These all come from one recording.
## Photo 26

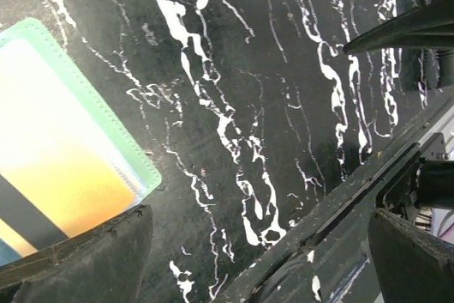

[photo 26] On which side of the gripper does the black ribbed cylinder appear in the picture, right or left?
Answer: right
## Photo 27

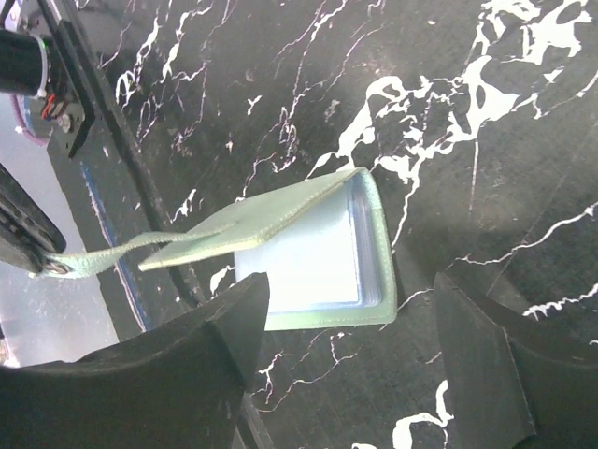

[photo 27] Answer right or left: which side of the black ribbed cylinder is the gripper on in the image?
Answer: right
